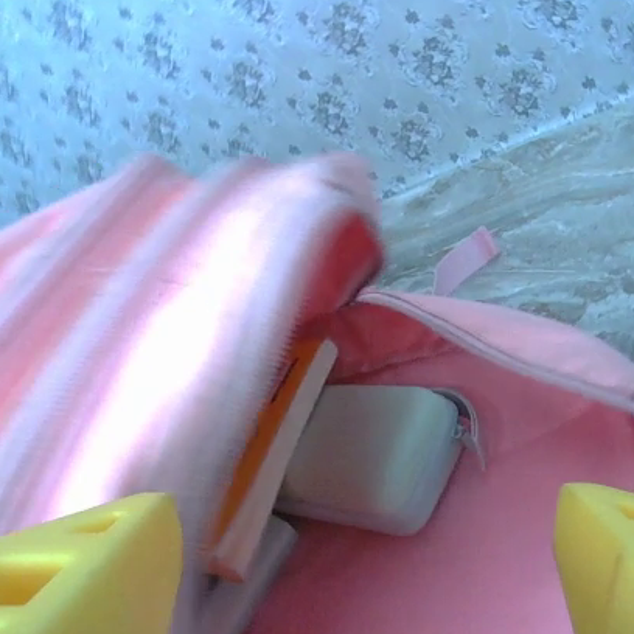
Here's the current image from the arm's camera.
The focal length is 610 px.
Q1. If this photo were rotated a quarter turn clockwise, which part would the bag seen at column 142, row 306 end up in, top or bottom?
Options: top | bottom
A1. top

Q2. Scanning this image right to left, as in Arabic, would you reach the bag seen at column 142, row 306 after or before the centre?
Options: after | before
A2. after

